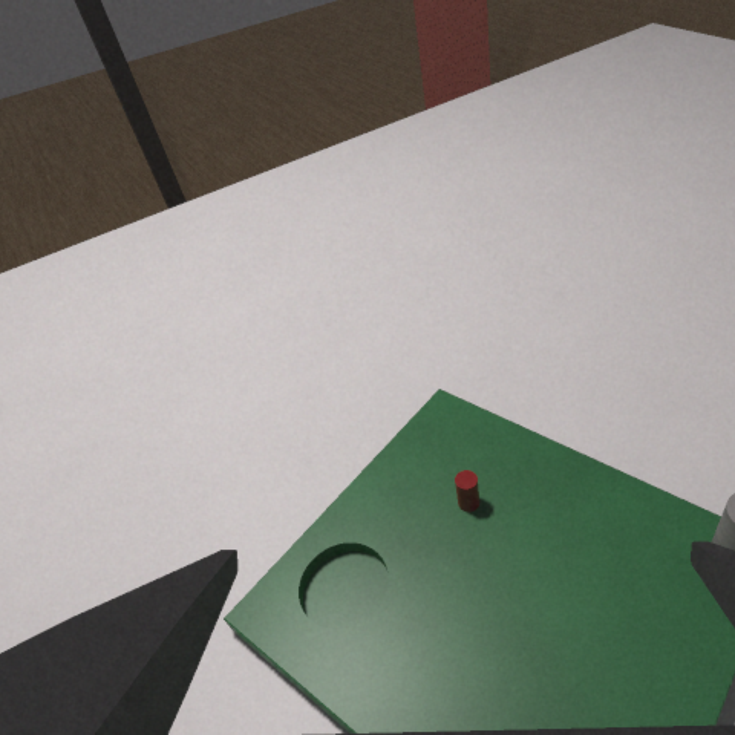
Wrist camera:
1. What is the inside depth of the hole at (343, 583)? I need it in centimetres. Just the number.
0.7
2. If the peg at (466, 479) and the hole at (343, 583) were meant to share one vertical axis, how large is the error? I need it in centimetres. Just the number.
6.4
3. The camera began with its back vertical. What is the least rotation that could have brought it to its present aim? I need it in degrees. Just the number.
42
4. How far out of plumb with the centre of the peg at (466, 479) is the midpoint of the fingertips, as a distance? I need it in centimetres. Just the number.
9.4
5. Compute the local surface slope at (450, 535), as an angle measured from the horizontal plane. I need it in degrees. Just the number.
0
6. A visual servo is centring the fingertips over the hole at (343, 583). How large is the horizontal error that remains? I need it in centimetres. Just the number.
8.1
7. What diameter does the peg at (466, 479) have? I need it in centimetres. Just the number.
1.0
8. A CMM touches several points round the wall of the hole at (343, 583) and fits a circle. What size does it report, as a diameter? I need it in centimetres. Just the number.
3.8
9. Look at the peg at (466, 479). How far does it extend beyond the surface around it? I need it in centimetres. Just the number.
1.7
